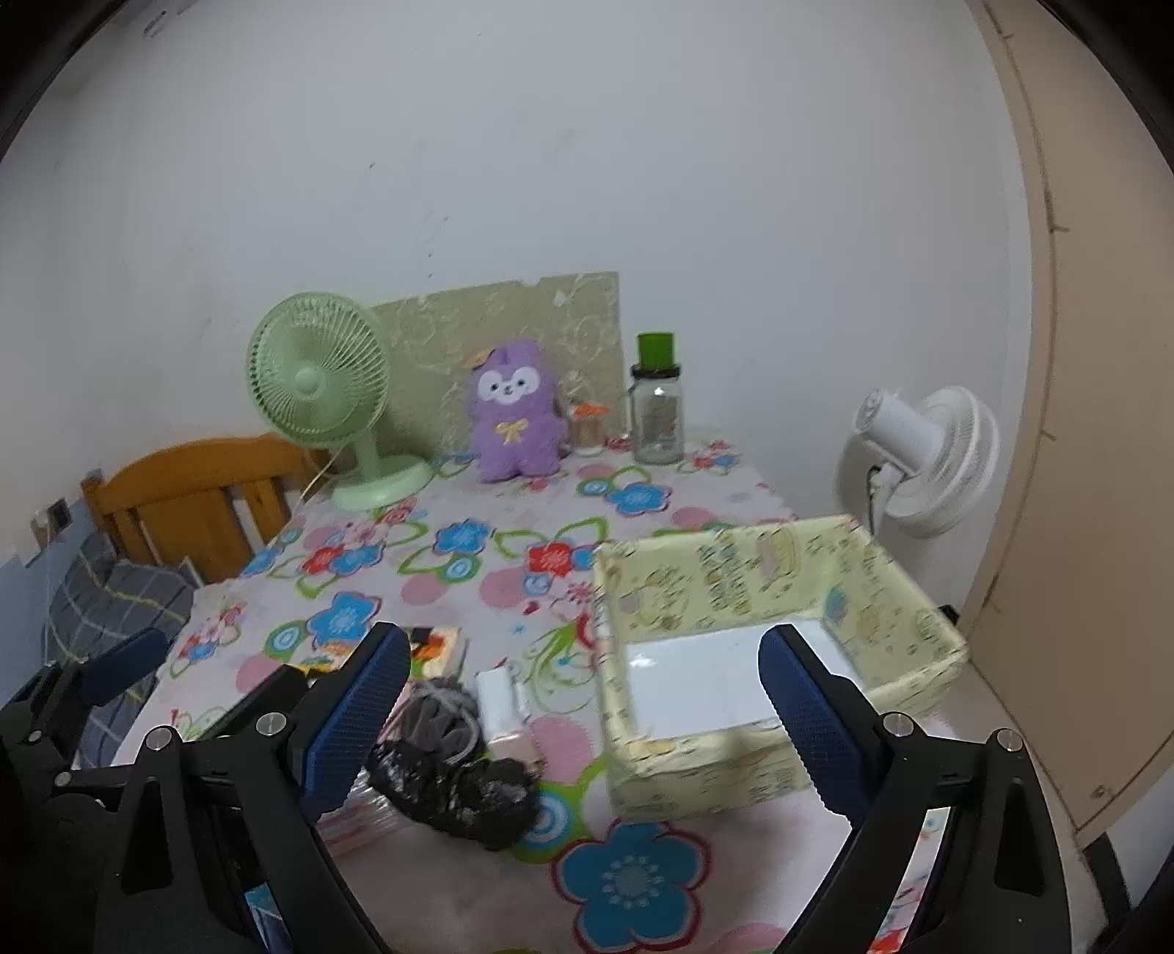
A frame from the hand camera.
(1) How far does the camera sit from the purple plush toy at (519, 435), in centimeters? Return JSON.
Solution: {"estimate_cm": 64}
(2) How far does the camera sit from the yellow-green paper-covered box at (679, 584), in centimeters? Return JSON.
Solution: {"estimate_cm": 31}
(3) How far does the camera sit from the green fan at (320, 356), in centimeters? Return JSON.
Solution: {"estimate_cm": 48}
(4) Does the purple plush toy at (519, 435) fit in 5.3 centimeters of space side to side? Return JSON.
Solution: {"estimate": false}
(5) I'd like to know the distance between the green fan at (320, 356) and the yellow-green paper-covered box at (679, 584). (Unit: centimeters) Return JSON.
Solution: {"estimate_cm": 49}
